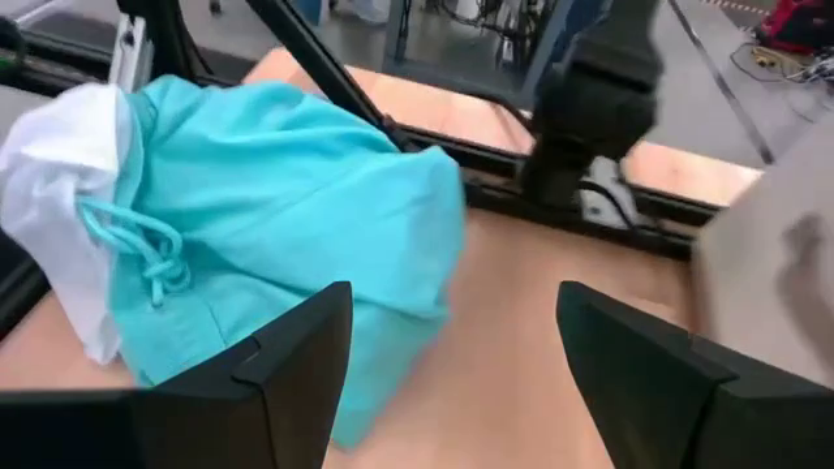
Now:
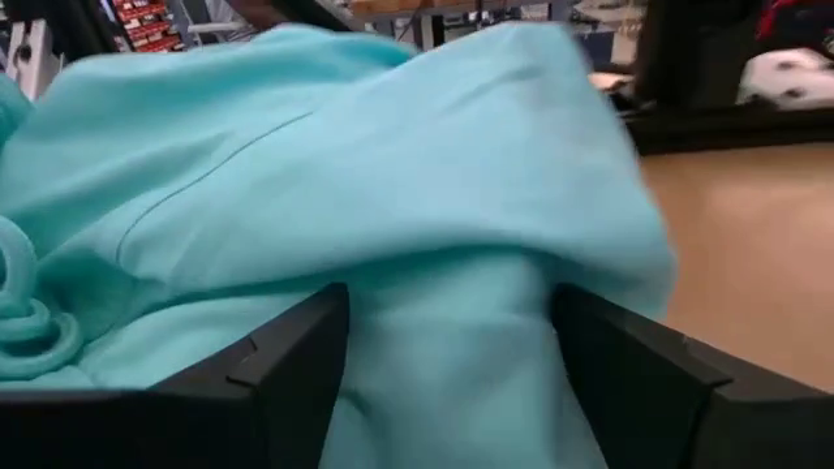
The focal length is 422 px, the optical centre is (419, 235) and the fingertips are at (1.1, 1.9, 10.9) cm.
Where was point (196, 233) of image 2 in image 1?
[255, 255]
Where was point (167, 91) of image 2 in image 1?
[241, 152]
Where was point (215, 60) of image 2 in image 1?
[269, 139]
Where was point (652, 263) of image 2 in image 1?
[433, 316]
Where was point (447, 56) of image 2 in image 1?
[391, 171]
